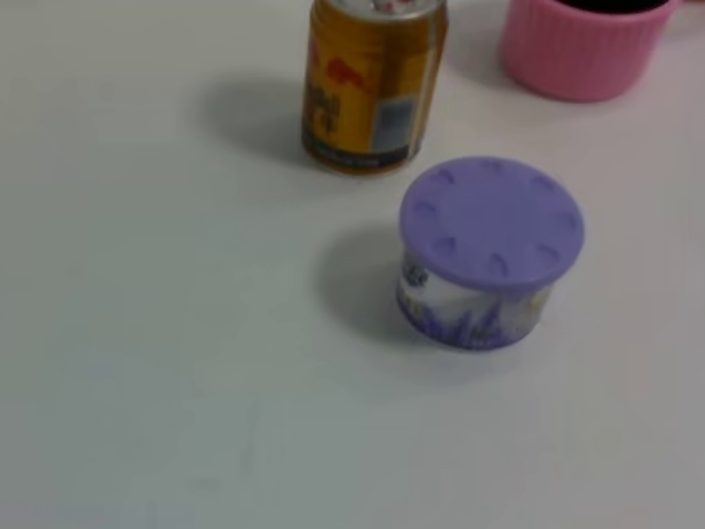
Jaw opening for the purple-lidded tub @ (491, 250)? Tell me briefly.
Measured across, the purple-lidded tub @ (491, 250) comes to 7.3 centimeters.
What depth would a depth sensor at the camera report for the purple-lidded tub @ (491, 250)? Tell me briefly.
The distance between the lens and the purple-lidded tub @ (491, 250) is 43.4 centimeters.
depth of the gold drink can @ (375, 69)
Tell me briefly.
The distance from the camera to the gold drink can @ (375, 69) is 47.8 centimeters.
